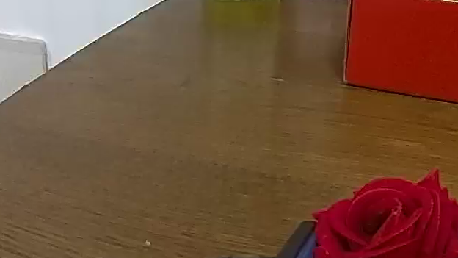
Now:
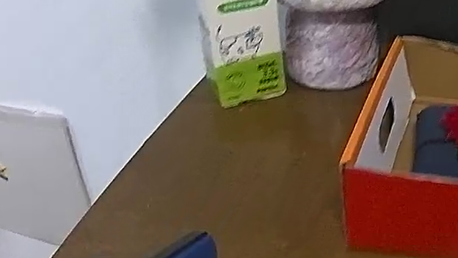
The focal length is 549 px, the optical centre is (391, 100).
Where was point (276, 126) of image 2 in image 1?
[271, 12]
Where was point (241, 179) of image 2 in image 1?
[237, 39]
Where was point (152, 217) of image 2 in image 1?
[143, 58]
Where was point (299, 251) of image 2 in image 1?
[296, 86]
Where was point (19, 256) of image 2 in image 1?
out of view
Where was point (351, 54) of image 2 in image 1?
out of view
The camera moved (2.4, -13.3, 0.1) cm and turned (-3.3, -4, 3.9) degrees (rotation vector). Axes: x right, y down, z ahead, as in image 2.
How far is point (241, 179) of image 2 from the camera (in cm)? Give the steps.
Match in image 1: (237, 39)
Lens distortion: too large to triangulate
Depth by eye ≈ 43.9 cm
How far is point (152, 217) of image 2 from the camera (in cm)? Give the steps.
Match in image 1: (143, 58)
Lens distortion: too large to triangulate
Depth by eye ≈ 39.1 cm
